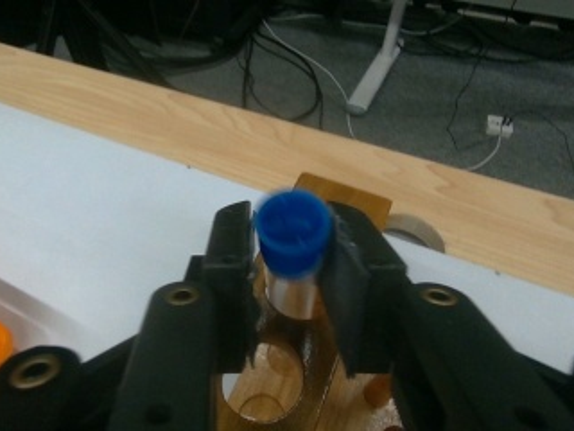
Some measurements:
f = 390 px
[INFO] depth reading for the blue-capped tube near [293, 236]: 76 millimeters
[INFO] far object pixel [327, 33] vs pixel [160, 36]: pixel [327, 33]
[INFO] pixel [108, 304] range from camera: 202 millimeters
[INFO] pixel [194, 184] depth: 259 millimeters
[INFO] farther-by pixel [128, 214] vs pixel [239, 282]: 167 millimeters
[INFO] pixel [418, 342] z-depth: 63 millimeters
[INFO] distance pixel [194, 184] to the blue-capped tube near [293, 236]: 195 millimeters
